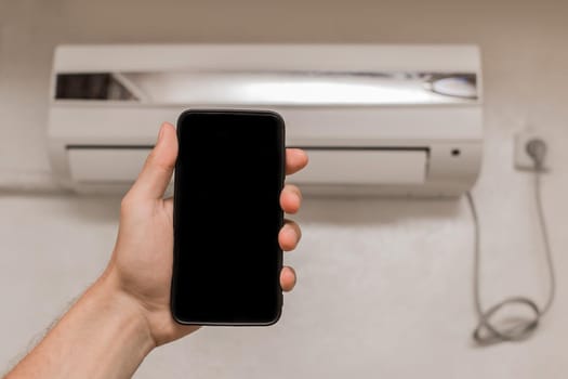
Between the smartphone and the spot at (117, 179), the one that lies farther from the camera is the spot at (117, 179).
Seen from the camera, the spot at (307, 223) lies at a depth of 0.932 m.
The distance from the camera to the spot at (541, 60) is 0.941 m.
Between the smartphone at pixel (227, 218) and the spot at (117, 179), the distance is 0.258 m.
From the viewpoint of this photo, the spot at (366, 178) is 0.872 m away.
